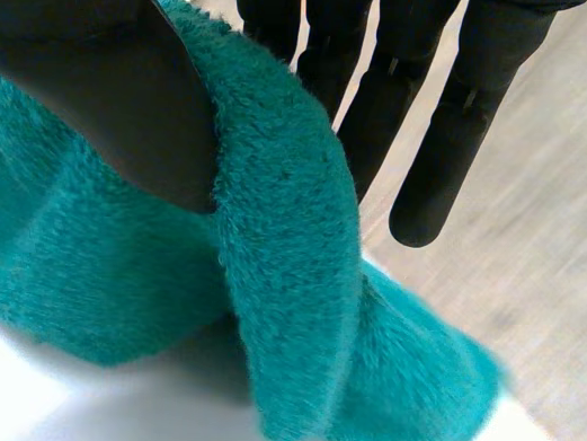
As for the spot at pixel column 533, row 294 and the spot at pixel column 381, row 254, the farther away is the spot at pixel column 381, row 254.
The estimated depth of the spot at pixel column 532, row 309 from the camera is 55.0 cm.
The distance of the spot at pixel column 533, row 294 from the spot at pixel column 528, row 263 is about 3.9 cm.
From the look of it, the spot at pixel column 442, row 284 is 60.6 cm from the camera.
In this image, the depth of the spot at pixel column 459, row 248 is roughly 59.8 cm.
As the crow flies, the spot at pixel column 442, row 284 to the spot at pixel column 463, row 202 is 11.4 cm.
The z-distance from the camera to the spot at pixel column 463, row 202 is 59.9 cm.
